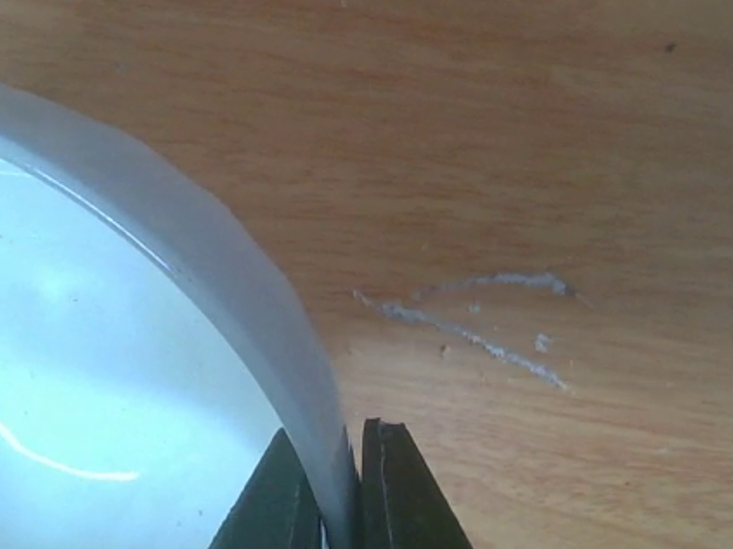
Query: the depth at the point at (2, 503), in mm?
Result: 129
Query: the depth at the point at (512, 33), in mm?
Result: 134
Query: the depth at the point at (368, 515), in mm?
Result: 74
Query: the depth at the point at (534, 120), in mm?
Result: 139
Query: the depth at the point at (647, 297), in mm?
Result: 150
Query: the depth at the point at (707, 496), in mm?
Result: 163
